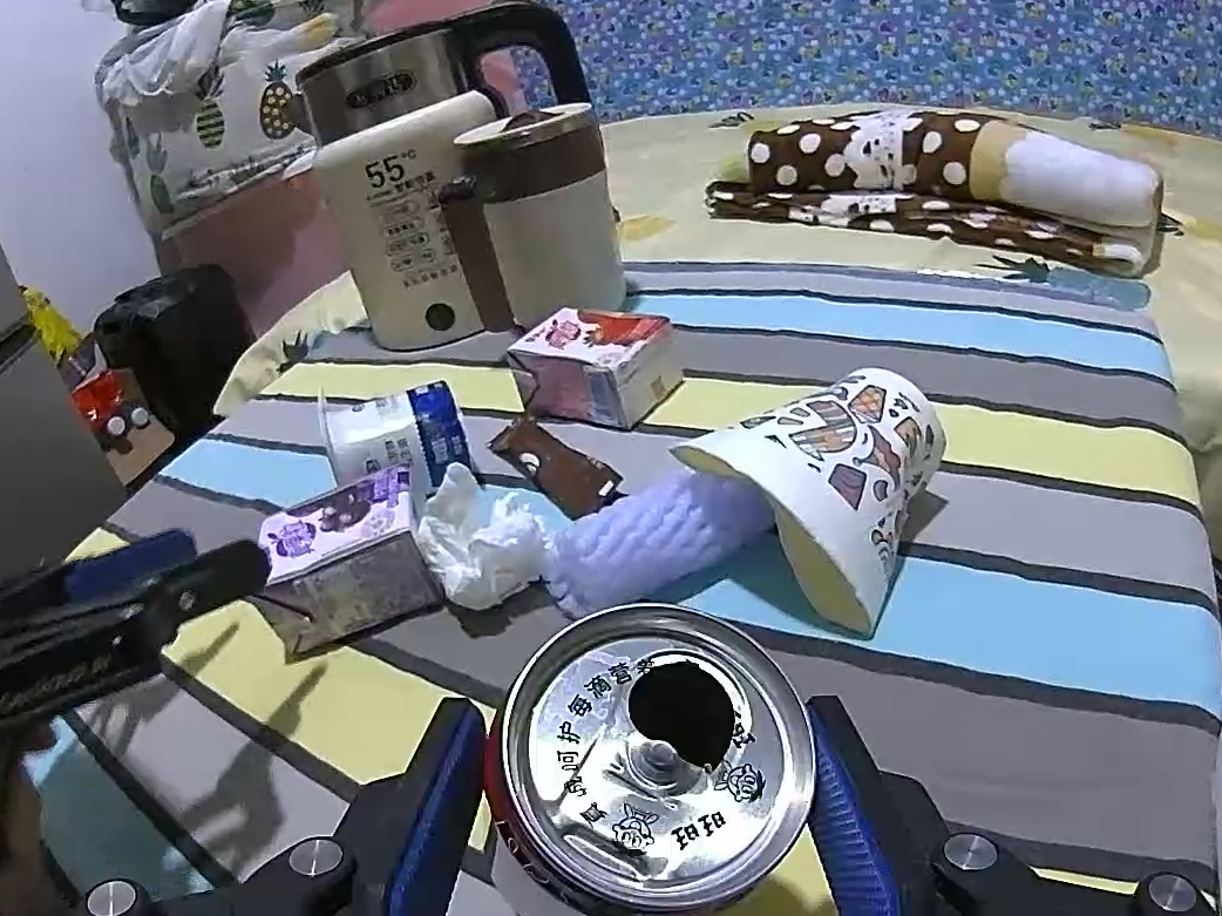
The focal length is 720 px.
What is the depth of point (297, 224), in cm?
106.1
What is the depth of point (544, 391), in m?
0.348
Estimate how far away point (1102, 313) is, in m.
0.335
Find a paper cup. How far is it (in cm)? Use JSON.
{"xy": [841, 460], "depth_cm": 21.1}
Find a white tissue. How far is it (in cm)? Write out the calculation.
Position in the image: (483, 565)
Edges: (423, 515), (540, 577)
Size in pixels = √((540 - 423)² + (577 - 515)²) = 132 px
Actual size ≈ 4.8 cm
Distance from the camera = focal length × actual size / size in pixels = 720 × 4.8 / 132 = 26.2 cm
